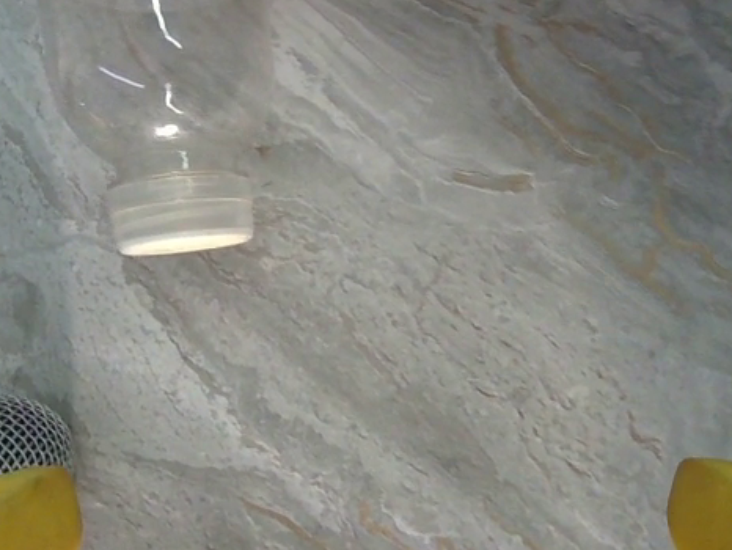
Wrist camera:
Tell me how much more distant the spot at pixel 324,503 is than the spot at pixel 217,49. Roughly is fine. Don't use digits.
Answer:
Thirty millimetres.
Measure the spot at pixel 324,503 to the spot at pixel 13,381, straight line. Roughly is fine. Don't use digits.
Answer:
One hundred twenty-four millimetres.
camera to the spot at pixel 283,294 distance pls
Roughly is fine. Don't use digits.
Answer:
Two hundred six millimetres.
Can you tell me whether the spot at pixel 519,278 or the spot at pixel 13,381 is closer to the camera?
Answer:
The spot at pixel 519,278.
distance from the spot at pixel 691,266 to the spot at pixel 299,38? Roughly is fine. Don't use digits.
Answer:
One hundred forty-five millimetres.
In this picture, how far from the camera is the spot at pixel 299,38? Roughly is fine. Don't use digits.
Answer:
Two hundred seven millimetres.
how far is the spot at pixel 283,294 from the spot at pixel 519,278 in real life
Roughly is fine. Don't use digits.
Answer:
Seventy-seven millimetres.
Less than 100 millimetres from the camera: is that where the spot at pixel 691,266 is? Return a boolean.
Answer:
False
